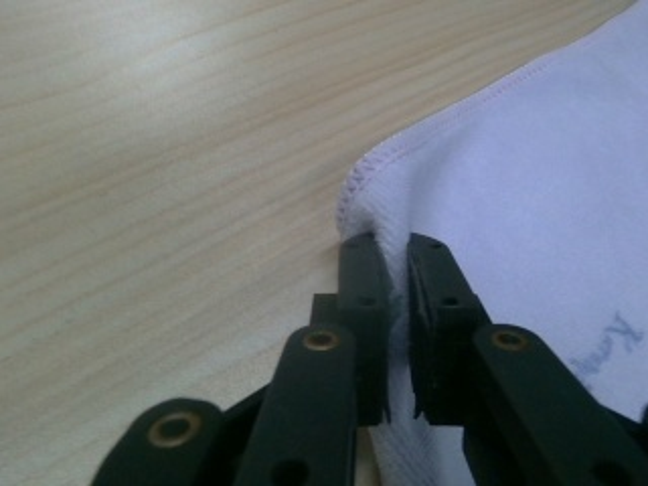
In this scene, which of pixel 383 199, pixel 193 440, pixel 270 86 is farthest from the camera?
pixel 270 86

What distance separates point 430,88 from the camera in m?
0.163

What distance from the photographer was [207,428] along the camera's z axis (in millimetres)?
57

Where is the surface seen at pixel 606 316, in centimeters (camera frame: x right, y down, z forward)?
(8.0, 2.1, 12.0)

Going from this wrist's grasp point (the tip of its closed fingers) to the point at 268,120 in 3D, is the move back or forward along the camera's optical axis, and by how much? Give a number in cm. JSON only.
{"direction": "forward", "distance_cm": 3.0}

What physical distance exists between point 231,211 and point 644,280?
12.9 cm

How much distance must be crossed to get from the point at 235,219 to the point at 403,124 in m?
0.067

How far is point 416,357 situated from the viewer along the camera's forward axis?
8.6cm

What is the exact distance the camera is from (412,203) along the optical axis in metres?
0.121

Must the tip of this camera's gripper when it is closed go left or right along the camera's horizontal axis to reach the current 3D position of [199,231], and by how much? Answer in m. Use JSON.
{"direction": "left", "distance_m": 0.049}

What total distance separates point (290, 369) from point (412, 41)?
0.154m

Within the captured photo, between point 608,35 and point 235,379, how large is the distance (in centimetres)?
22.6

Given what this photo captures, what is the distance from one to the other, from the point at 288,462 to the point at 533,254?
0.346 ft

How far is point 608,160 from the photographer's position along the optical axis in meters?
0.163

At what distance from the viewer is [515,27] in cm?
19.1

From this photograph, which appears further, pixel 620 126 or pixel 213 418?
pixel 620 126

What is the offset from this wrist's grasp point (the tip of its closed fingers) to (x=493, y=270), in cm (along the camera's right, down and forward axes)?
(3.1, 0.0, 0.7)

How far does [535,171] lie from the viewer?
153 millimetres

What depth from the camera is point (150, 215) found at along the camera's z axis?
0.398ft

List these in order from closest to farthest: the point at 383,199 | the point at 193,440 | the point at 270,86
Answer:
the point at 193,440 < the point at 383,199 < the point at 270,86

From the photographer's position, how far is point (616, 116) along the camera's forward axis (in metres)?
0.175

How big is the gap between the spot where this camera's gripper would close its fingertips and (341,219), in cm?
1.9

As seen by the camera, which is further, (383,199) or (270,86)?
(270,86)

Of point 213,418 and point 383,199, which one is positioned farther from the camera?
point 383,199

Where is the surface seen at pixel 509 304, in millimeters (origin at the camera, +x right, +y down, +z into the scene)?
(49, 16, 114)

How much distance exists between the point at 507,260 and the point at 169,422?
0.328 ft

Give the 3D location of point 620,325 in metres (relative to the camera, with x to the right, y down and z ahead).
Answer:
(0.084, 0.023, 0.119)
